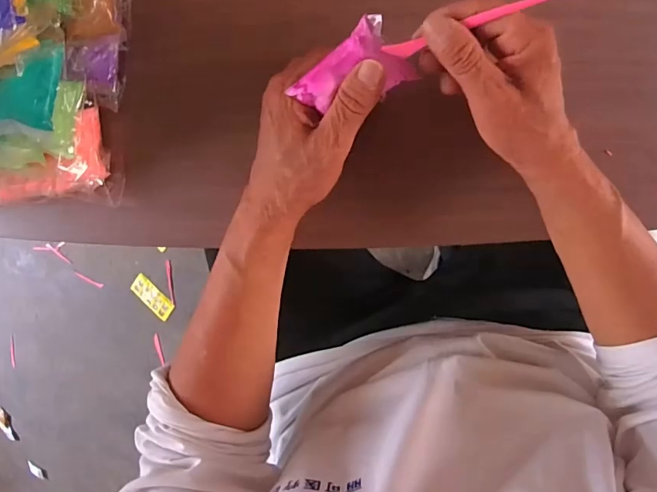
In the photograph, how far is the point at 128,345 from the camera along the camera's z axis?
1152 mm

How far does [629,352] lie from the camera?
0.967ft

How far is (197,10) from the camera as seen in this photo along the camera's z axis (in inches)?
13.66

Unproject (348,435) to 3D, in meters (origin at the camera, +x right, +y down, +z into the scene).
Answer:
(0.012, 0.150, 0.353)

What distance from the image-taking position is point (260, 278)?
321mm

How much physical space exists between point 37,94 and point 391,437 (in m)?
0.331

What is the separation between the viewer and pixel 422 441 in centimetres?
28.6

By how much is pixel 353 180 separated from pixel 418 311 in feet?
0.598

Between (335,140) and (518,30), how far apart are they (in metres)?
0.122

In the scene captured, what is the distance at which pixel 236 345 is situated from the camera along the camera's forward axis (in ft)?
1.076

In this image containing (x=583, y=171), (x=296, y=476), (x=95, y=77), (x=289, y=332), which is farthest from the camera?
(x=289, y=332)

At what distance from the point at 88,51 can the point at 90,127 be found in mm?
63

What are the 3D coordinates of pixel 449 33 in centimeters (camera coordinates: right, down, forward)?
(6.5, -11.3, 23.1)

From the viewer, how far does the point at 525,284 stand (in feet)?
1.522

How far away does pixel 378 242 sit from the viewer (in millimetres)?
348

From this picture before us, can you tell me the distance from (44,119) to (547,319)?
0.476 metres

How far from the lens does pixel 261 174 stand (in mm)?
301

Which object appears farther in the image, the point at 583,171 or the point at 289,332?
the point at 289,332

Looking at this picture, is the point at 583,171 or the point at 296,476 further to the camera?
the point at 296,476

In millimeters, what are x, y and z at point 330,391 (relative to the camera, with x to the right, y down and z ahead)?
(0, 126, 394)

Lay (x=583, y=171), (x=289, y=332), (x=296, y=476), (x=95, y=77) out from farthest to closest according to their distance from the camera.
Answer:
(x=289, y=332) → (x=95, y=77) → (x=296, y=476) → (x=583, y=171)

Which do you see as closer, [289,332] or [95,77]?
[95,77]

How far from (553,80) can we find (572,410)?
0.758 feet
